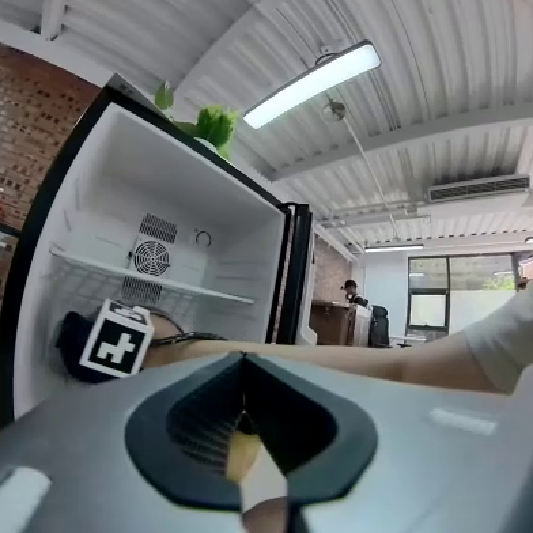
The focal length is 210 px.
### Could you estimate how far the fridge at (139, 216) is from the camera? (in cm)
roughly 42.1cm

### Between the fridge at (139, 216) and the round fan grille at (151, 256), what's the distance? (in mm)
roughly 91mm

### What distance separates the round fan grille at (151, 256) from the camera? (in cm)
roughly 42.6cm

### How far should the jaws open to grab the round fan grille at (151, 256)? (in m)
roughly 0.073m

